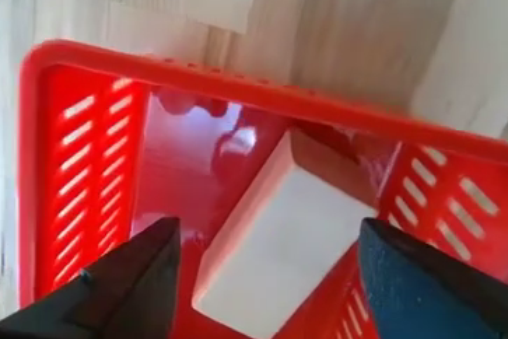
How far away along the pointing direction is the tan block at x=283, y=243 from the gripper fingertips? approx. 2.2 centimeters
